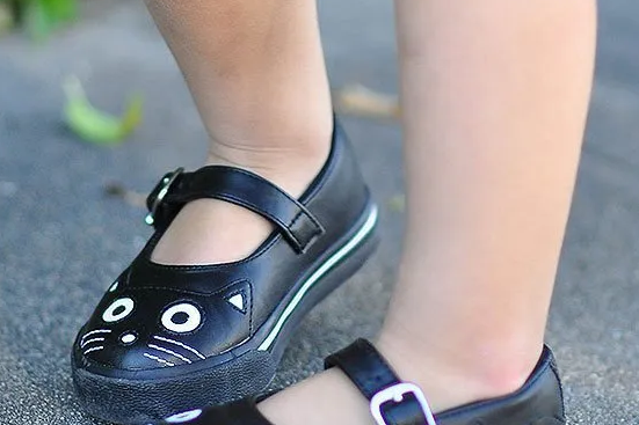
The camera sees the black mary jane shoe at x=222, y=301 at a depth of 800 mm.
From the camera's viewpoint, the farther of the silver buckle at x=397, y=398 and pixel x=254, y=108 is pixel x=254, y=108.
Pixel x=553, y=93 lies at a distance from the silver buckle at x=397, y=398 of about 112 mm.
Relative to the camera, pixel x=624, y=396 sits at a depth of 845 mm.
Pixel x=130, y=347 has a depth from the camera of 787 mm.
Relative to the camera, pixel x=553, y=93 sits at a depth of 693 mm.
